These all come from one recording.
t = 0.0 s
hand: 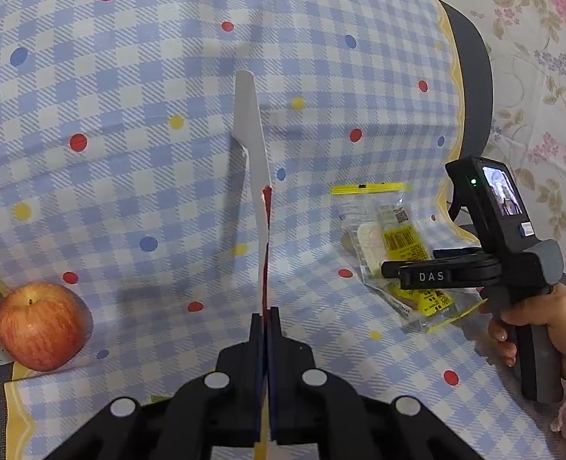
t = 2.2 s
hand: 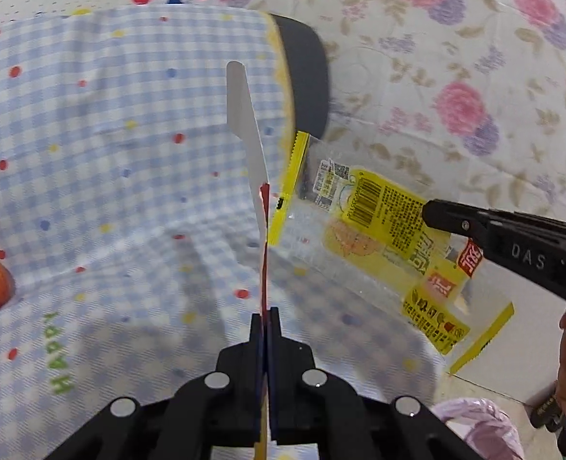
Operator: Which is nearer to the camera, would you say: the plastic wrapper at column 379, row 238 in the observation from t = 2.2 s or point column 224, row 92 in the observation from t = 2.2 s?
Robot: the plastic wrapper at column 379, row 238 in the observation from t = 2.2 s
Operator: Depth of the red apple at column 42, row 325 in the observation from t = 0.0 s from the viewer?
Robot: 16 cm
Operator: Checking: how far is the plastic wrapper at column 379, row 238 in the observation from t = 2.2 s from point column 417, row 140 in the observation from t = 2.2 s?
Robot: 45 cm
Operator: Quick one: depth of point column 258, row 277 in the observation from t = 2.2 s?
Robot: 33 cm
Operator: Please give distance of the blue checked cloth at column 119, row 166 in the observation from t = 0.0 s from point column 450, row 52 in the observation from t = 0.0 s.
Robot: 42 cm
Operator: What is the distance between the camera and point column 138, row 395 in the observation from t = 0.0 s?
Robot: 17 cm
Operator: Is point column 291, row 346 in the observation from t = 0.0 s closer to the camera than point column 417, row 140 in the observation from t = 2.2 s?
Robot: yes
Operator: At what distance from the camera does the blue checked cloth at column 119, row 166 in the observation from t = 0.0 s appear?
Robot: 18 cm
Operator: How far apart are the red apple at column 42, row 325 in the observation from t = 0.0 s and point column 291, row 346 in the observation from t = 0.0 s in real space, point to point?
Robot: 19 cm
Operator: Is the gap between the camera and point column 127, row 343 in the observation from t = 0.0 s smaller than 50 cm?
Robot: yes
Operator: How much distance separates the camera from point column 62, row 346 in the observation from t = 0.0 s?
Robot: 17 cm
